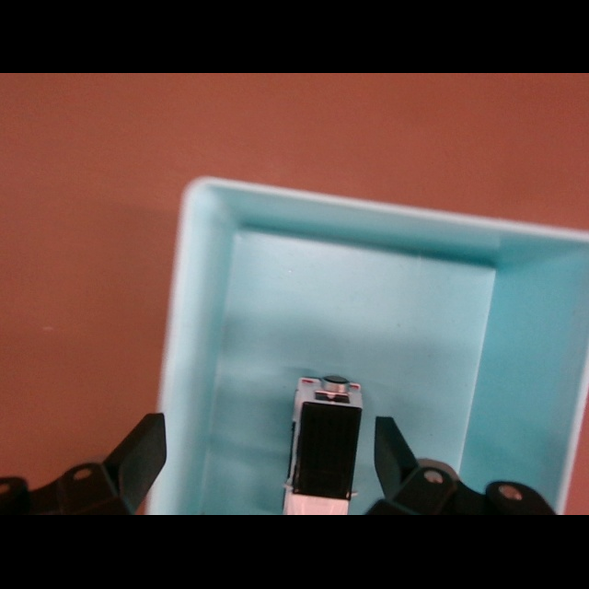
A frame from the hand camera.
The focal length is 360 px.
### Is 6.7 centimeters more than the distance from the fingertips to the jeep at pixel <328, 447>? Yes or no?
No.

